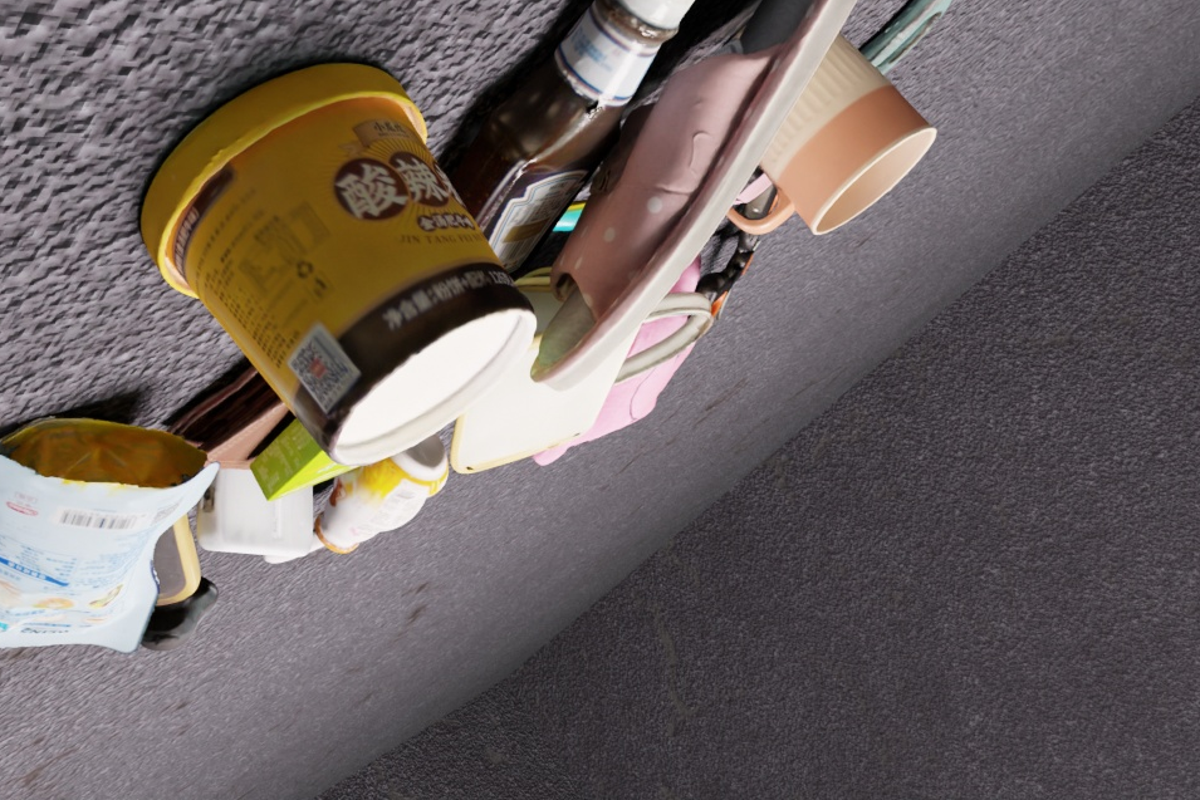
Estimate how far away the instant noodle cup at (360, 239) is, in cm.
44.2
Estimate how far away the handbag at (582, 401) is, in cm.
75.3
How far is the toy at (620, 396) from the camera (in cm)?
89.3
